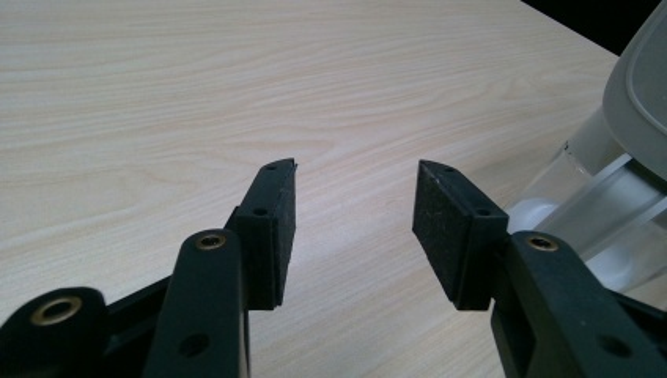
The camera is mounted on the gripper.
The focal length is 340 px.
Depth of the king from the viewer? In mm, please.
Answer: no king in this image
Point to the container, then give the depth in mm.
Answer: (581, 196), 130 millimetres
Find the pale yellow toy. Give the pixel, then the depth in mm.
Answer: not visible
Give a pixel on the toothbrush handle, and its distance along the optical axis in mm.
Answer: no toothbrush handle in view
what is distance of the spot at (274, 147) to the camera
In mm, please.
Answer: around 222 millimetres
